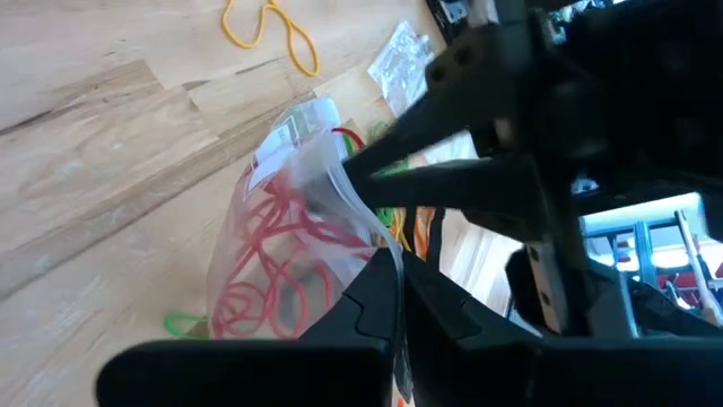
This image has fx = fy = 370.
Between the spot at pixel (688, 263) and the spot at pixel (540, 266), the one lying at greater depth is the spot at pixel (688, 263).
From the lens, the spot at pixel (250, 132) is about 28.4 cm away.
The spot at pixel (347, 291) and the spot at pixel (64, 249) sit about 18.2 cm from each other.
